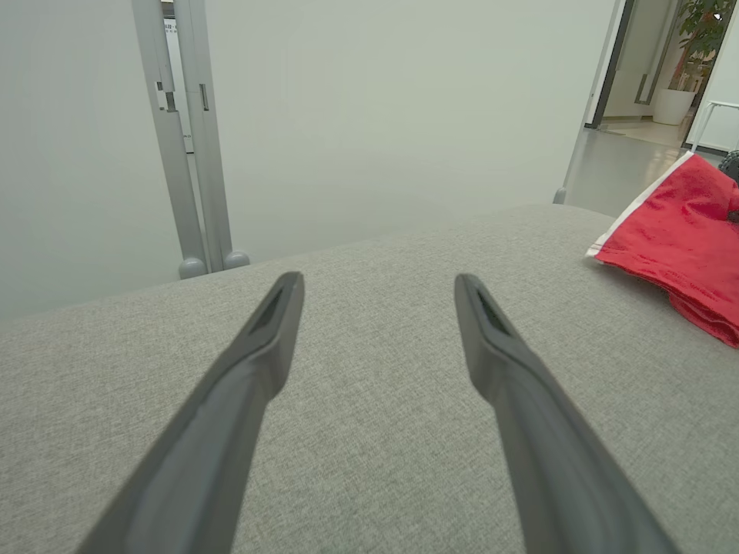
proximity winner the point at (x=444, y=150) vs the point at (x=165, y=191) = point at (x=165, y=191)
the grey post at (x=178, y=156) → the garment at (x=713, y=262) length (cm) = 63.2
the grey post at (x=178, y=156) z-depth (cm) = 53.2
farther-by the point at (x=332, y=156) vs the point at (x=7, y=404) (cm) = 46.1
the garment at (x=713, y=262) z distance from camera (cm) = 31.3
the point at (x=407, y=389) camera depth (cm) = 21.7
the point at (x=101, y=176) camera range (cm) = 49.3
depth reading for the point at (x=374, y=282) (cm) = 32.5
